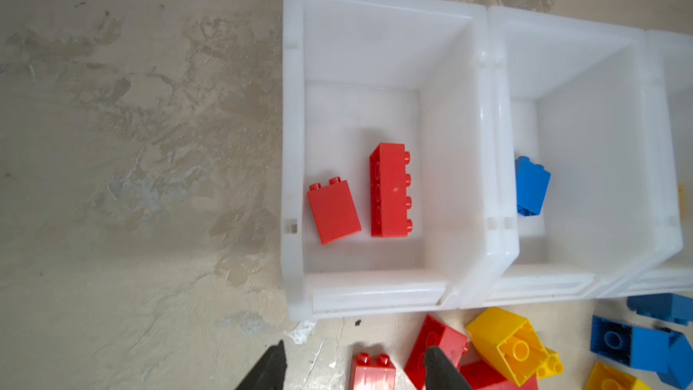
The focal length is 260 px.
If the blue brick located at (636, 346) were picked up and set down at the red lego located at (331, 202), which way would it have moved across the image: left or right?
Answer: left
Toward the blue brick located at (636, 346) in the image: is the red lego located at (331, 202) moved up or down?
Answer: down
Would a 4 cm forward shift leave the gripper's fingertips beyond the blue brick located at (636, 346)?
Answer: no
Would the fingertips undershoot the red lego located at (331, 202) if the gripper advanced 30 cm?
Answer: no
